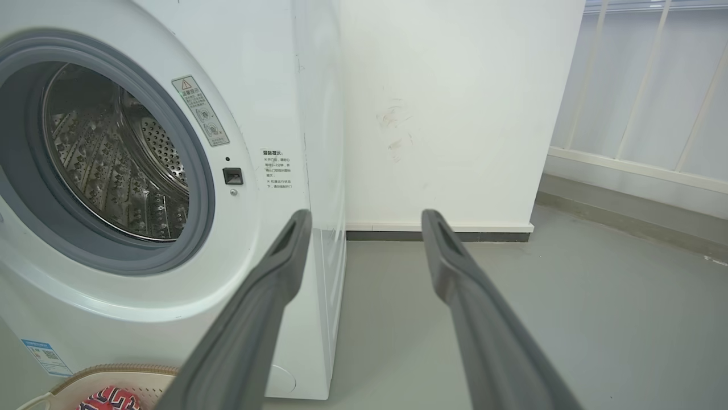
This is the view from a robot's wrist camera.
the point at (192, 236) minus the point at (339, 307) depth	-362 millimeters
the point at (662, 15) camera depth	1024 millimeters
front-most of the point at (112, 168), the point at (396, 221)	the point at (112, 168)
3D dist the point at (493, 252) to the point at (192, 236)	983 millimeters
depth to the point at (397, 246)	1070 millimeters
